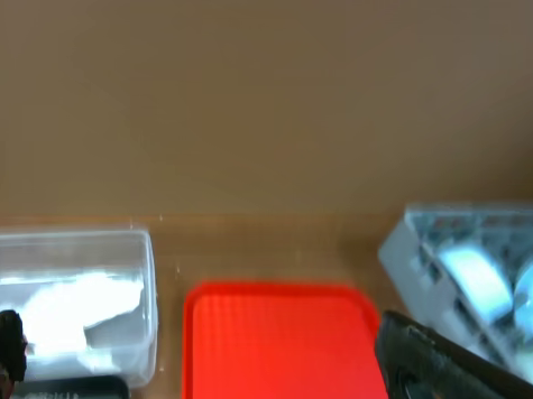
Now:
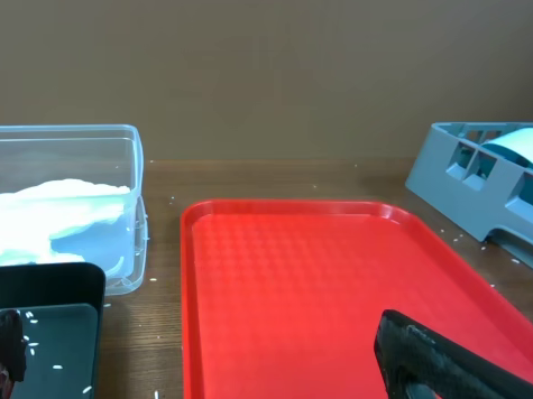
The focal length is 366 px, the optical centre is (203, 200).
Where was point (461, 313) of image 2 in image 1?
out of view
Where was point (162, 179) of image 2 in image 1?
[170, 245]
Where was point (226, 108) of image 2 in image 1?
[228, 180]
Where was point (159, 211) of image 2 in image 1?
[167, 286]
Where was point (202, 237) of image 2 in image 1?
[200, 322]
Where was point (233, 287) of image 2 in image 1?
[221, 380]
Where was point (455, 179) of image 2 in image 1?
[413, 272]
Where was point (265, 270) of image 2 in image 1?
[245, 362]
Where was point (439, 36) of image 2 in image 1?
[428, 127]
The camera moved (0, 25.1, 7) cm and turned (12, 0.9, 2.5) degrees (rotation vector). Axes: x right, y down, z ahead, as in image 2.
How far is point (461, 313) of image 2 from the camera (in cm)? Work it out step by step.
Same point in image 1: out of view, so can't triangulate
Depth: about 34.2 cm
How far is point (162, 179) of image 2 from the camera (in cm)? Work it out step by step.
Same point in image 1: (170, 245)
Lens distortion: small
With the camera's turn undone = (170, 245) rotated by (-12, -0.9, -2.5) degrees = (166, 328)
Shift in y = 328 - 179 = 149 px
Pixels from centre = 328 - 200 = 128 px
Depth = (focal length * move down - pixels from centre * move ahead) / shift = (366 * 25.1 - 128 * 7) / 149 = (9186.6 - 896) / 149 = 8290.6 / 149 = 55.6 cm
